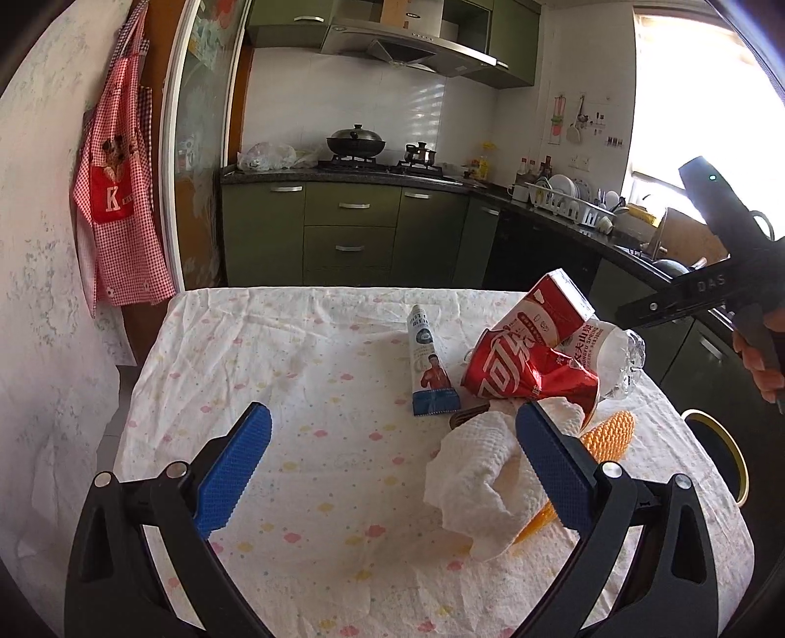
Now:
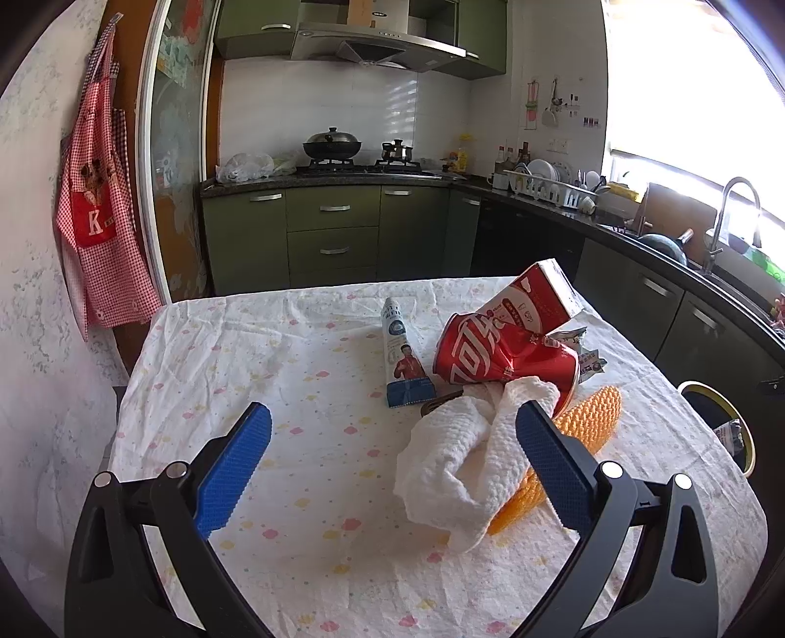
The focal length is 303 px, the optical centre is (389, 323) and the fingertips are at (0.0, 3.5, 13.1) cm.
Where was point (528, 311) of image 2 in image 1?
[543, 322]
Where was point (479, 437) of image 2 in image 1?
[511, 451]
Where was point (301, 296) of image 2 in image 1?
[327, 295]
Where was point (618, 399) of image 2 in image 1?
[632, 424]
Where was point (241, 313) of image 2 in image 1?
[264, 307]
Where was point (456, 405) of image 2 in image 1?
[486, 419]
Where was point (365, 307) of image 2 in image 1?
[390, 312]
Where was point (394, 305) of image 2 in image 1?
[422, 313]
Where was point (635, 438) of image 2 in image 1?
[641, 461]
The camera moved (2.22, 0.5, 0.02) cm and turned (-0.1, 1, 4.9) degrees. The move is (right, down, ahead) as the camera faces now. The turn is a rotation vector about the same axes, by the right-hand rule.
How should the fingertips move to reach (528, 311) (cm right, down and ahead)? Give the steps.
Match in image 1: (543, 322)
Lens distortion: too large to triangulate
Estimated depth ≈ 22.9 cm
Right of the camera ≈ 11.3 cm
Down from the camera ≈ -1.0 cm
Offset = (right, down, depth) - fingertips = (11.3, -1.0, 22.9) - (0.0, 3.5, 13.1) = (11.3, -4.5, 9.8) cm
Would the fingertips close on that exact spot? no
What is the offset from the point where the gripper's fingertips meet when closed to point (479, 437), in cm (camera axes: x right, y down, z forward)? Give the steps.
Match in image 1: (511, 451)
Lens distortion: too large to triangulate
Estimated depth ≈ 13.9 cm
Right of the camera ≈ 4.5 cm
Down from the camera ≈ 5.7 cm
Offset = (right, down, depth) - fingertips = (4.5, 5.7, 13.9) - (0.0, 3.5, 13.1) = (4.5, 2.2, 0.8) cm
Would the fingertips close on that exact spot? no
